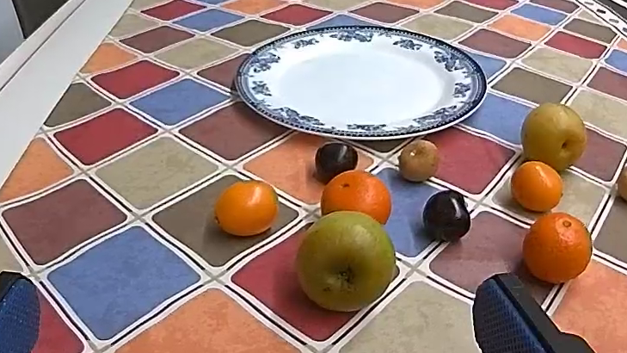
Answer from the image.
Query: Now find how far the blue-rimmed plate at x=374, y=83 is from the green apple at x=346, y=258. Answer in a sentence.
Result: A string stretched from the green apple at x=346, y=258 to the blue-rimmed plate at x=374, y=83 would measure 25.0 centimetres.
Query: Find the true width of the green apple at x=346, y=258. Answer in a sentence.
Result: The breadth of the green apple at x=346, y=258 is about 4.8 centimetres.
